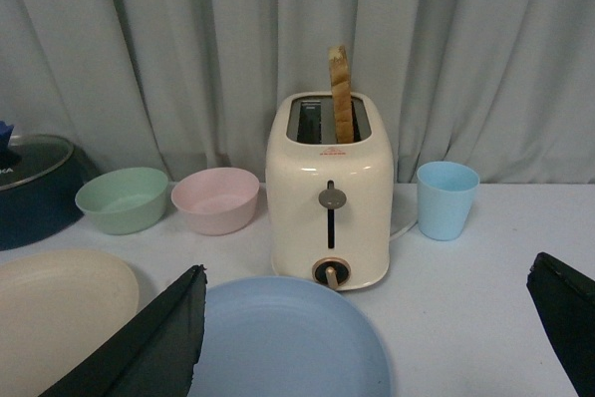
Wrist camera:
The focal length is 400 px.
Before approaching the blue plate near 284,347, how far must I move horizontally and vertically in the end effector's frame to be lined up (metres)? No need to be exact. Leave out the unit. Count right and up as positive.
[-0.04, -0.25]

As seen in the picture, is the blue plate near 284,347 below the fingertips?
yes

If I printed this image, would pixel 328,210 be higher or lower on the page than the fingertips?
higher

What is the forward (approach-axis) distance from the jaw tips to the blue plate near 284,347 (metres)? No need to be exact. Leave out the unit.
0.17

